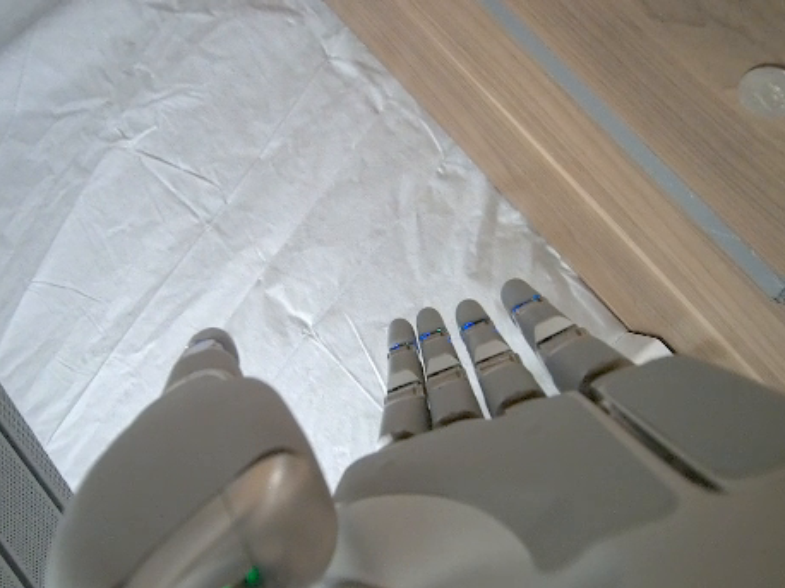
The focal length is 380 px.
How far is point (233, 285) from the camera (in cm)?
58.9
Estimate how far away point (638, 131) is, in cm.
23.6
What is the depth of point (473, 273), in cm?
52.3
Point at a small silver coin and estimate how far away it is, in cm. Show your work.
Location: (770, 90)
Opposite edges: (772, 64), (772, 117)
Apparent size = 117 − 64 = 53 px
True size ≈ 2.1 cm
Depth = focal length × true size / apparent size = 380 × 2.1 / 53 = 15.1 cm
